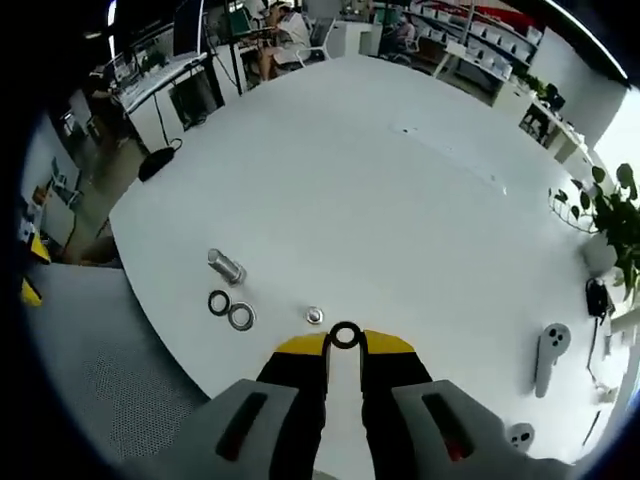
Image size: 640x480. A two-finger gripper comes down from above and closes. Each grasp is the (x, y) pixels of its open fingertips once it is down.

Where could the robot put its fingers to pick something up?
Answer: [[217, 283], [238, 254]]

